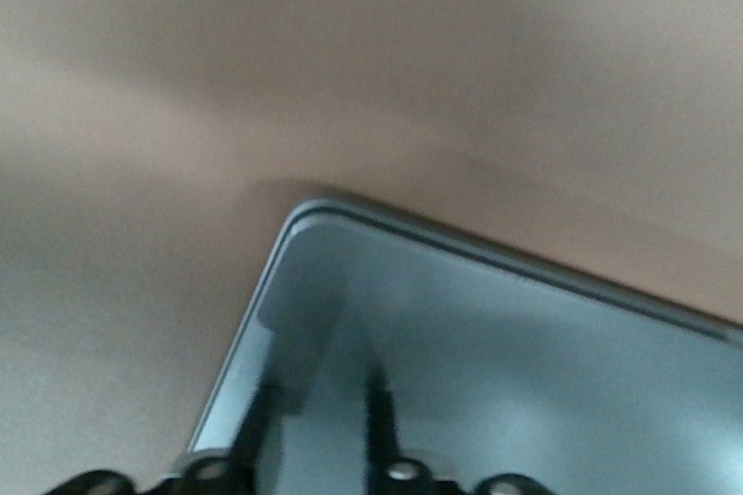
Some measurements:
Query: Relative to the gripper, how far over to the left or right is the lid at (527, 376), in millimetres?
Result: right 58mm
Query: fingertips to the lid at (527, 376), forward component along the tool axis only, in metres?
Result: approx. 0.006m
